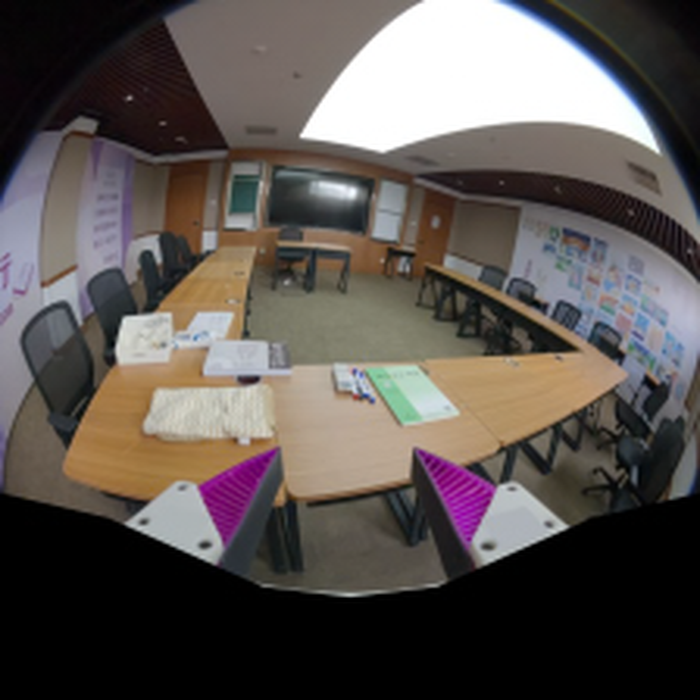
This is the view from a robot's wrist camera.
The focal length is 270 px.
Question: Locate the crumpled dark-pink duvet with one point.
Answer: crumpled dark-pink duvet not visible

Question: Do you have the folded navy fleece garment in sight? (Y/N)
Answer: N

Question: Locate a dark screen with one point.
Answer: (314, 195)

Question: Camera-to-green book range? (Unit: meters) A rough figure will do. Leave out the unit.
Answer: 0.8

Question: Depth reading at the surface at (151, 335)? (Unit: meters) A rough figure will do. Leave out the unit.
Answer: 0.8

